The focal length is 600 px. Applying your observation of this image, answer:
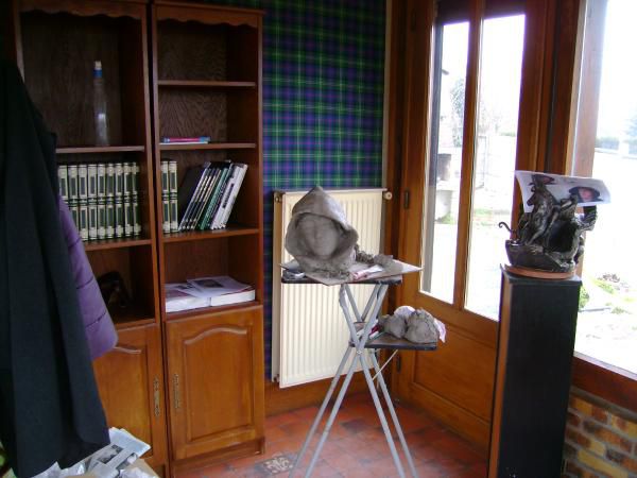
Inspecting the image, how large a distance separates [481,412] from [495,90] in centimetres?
154

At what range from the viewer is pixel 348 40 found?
315 cm

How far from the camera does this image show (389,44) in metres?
3.25

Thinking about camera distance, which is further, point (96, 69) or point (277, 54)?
point (277, 54)

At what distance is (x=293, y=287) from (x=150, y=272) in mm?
806

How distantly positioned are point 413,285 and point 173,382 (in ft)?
4.58

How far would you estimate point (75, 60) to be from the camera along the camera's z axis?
2539 mm

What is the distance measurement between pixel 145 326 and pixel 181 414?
45 centimetres

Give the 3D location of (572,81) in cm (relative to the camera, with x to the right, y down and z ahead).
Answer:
(100, -62, 238)

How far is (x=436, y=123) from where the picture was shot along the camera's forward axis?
10.2 feet

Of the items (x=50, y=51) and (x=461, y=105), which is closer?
(x=50, y=51)

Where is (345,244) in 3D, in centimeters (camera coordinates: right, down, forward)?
(9, 2, 211)

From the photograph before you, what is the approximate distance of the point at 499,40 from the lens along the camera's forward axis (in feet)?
8.80

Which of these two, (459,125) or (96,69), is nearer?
(96,69)

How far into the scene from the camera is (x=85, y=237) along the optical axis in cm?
242

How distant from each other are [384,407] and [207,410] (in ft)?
3.78

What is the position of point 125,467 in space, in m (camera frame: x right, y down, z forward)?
(-0.72, 0.85, 2.24)

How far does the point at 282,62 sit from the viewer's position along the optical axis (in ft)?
9.80

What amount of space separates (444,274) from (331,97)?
110 cm

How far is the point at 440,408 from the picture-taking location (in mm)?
3215

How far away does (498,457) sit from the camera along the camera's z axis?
228 cm
